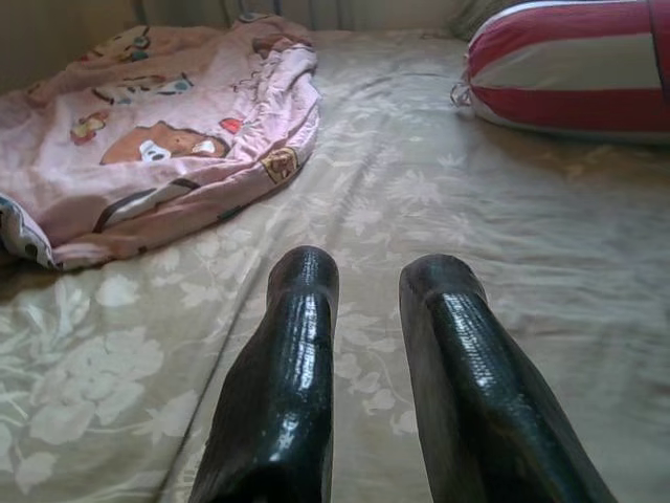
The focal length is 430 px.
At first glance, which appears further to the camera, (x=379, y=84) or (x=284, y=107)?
(x=379, y=84)

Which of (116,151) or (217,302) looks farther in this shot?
(116,151)

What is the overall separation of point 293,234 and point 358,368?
21.7 centimetres

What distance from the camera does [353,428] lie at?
0.341 m

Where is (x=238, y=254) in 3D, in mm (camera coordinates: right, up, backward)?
(-117, -2, -515)

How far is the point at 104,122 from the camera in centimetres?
80.1

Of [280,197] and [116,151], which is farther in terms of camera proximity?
[116,151]

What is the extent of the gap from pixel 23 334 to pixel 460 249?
1.572 ft

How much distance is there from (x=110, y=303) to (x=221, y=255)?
130 millimetres

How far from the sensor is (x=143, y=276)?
489 millimetres

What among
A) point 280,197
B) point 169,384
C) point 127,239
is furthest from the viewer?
point 280,197

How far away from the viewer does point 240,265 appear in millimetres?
499

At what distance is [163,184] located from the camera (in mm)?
541

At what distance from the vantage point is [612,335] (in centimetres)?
39.8

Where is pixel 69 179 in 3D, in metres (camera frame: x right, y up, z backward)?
(-0.333, 0.092, -0.530)

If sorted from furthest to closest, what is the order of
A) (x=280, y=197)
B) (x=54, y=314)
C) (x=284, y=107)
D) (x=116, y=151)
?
(x=284, y=107), (x=116, y=151), (x=280, y=197), (x=54, y=314)

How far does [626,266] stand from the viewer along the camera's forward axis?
18.70 inches

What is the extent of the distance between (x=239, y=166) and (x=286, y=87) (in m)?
0.340

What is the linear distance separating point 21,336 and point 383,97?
762 millimetres

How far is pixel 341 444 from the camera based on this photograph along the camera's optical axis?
33.1cm

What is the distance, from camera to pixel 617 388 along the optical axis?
357mm

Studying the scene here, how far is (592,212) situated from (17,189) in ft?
2.384

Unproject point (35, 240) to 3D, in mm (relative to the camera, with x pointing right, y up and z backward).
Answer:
(-335, 14, -471)
